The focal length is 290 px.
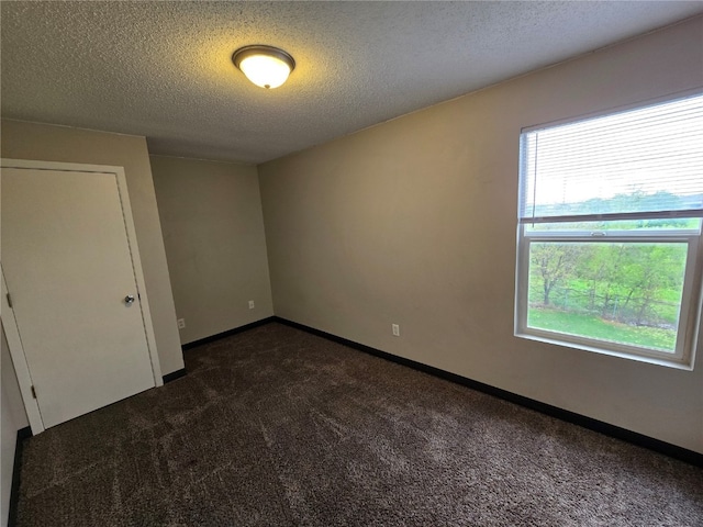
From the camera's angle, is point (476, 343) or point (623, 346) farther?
point (476, 343)

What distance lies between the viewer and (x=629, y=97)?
155 cm

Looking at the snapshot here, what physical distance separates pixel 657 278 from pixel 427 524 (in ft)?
5.94

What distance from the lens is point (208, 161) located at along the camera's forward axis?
362 centimetres

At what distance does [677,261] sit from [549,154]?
0.90 m

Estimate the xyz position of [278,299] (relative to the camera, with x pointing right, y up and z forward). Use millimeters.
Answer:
(-1098, -537, 4316)

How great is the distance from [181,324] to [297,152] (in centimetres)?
253

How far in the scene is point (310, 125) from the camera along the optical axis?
8.32 ft

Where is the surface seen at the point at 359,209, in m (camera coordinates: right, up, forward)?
(0.08, 0.56, 2.95)

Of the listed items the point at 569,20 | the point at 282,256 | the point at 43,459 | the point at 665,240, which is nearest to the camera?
the point at 569,20

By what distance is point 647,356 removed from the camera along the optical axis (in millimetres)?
1706

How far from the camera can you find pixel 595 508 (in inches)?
55.7

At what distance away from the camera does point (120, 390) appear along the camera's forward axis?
2557 millimetres

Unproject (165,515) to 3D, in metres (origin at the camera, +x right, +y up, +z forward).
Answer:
(-0.96, -1.30, 1.49)

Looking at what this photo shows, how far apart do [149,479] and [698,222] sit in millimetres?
3362

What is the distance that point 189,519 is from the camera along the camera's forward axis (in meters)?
1.45

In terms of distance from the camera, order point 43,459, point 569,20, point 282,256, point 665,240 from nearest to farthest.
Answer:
point 569,20 < point 665,240 < point 43,459 < point 282,256

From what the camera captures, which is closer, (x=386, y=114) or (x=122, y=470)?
(x=122, y=470)

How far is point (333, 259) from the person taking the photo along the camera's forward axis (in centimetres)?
336

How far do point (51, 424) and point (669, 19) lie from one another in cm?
464

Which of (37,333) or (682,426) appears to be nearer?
(682,426)

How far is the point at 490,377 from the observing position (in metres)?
2.32

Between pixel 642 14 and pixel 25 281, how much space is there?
401 centimetres
